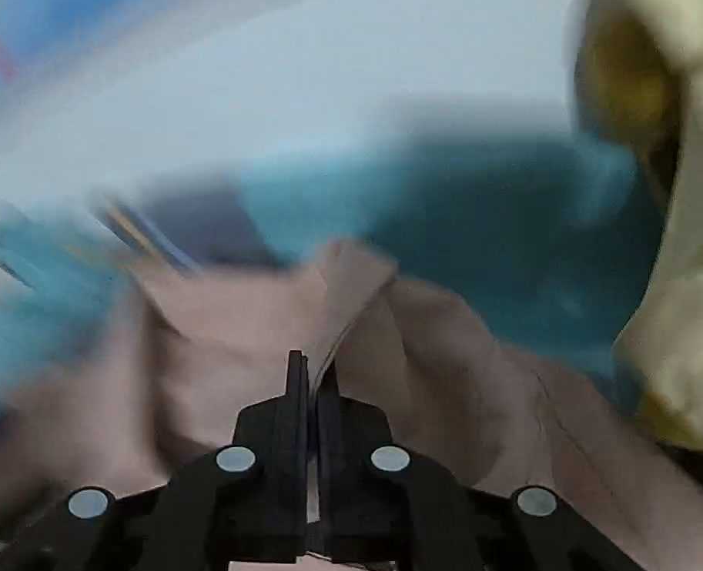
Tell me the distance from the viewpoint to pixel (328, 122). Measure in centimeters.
22.1
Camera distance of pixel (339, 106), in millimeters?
211
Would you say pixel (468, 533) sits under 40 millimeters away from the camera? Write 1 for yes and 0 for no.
0
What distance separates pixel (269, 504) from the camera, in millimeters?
75
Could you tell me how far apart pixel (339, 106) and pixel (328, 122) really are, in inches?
0.5
